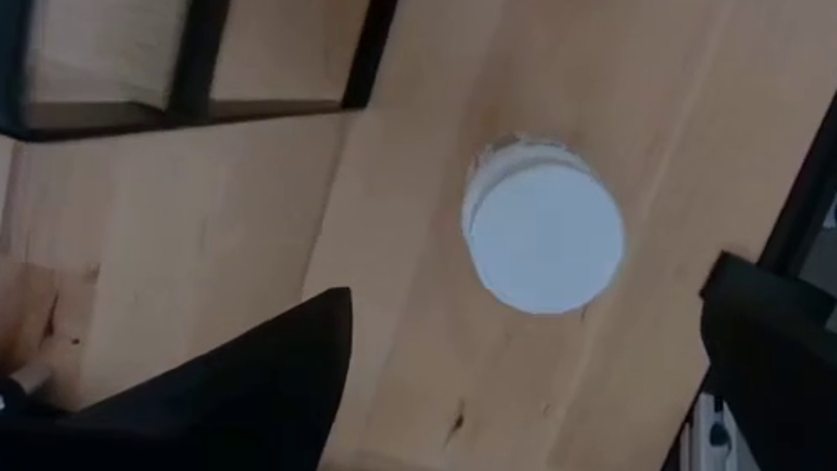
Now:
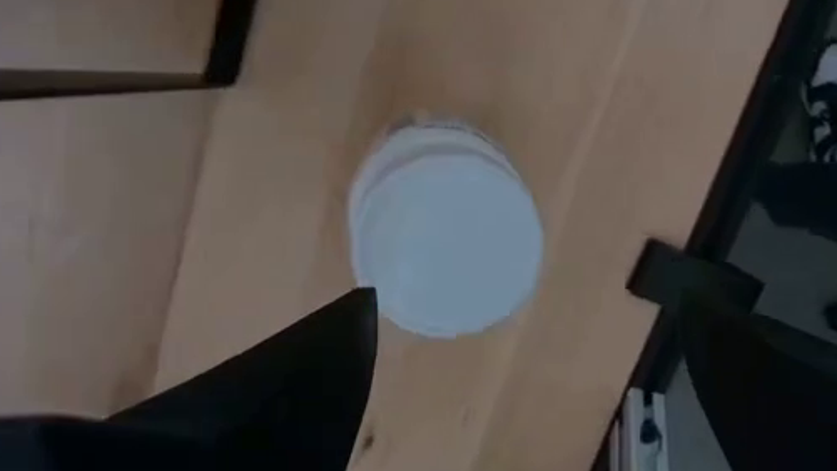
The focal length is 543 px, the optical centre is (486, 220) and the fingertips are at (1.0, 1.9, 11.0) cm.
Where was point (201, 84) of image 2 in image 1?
[338, 109]
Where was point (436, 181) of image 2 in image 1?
[539, 185]
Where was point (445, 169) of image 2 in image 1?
[546, 176]
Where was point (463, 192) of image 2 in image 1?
[560, 195]
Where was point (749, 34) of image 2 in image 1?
[824, 60]
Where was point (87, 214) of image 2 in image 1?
[243, 215]
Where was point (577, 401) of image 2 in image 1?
[652, 398]
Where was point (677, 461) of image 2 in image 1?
[747, 468]
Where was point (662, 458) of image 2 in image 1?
[731, 461]
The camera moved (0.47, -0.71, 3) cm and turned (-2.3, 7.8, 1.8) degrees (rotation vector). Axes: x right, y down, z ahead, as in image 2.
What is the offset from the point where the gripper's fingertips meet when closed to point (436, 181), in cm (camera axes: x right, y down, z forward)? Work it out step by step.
In image 1: (539, 185)
Lens distortion: small
Without the rotation = (539, 185) rotated by (2.3, -7.8, -1.8) degrees = (463, 163)
Disparity in x = 463 - 436 = 27 px
Pixels from centre = 463 - 486 = -23 px
Depth = (focal length · move right - pixels from centre · move ahead) / disparity = (543 · 0.47 - (-23) · 3) / 27 = (255.21 - (-69)) / 27 = 324.21 / 27 = 12.0 cm
Right of the camera = (x - centre x) · depth / focal length = (436 - 486) · 12.0 / 543 = -1.1 cm
Down from the camera = (y - centre y) · depth / focal length = (181 - 220) · 12.0 / 543 = -0.9 cm
Offset = (right, down, depth) - fingertips = (-1.1, -0.9, 12.0) - (1.0, 1.9, 11.0) = (-2.1, -2.8, 1.0) cm
Between the fingers? no
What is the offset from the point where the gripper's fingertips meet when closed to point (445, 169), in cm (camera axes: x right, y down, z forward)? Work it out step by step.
In image 1: (546, 176)
Lens distortion: small
Without the rotation = (546, 176) rotated by (2.3, -7.8, -1.8) degrees = (470, 154)
Disparity in x = 470 - 445 = 25 px
Pixels from centre = 470 - 486 = -16 px
Depth = (focal length · move right - pixels from centre · move ahead) / disparity = (543 · 0.47 - (-16) · 3) / 25 = (255.21 - (-48)) / 25 = 303.21 / 25 = 12.1 cm
Right of the camera = (x - centre x) · depth / focal length = (445 - 486) · 12.1 / 543 = -0.9 cm
Down from the camera = (y - centre y) · depth / focal length = (169 - 220) · 12.1 / 543 = -1.1 cm
Offset = (right, down, depth) - fingertips = (-0.9, -1.1, 12.1) - (1.0, 1.9, 11.0) = (-1.9, -3.0, 1.1) cm
Between the fingers? no
